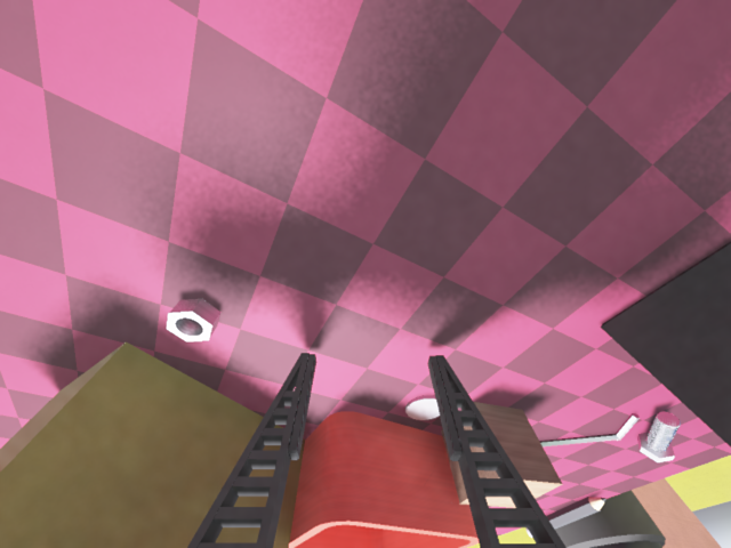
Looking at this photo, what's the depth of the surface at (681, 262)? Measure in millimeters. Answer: about 83 mm
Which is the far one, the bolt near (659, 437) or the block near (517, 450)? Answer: the bolt
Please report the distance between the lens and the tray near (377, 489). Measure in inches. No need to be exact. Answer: about 4 in
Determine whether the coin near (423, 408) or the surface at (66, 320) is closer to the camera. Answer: the surface at (66, 320)
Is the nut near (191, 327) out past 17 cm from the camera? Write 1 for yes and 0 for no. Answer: 0
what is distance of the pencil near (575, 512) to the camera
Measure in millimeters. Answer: about 212 mm
